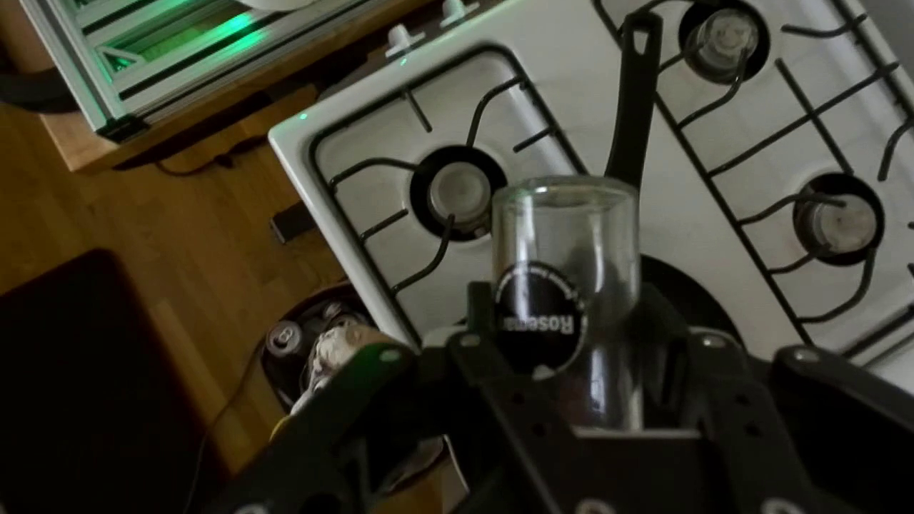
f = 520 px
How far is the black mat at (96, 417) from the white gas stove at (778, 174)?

1.587 m

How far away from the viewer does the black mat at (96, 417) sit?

1.355 m

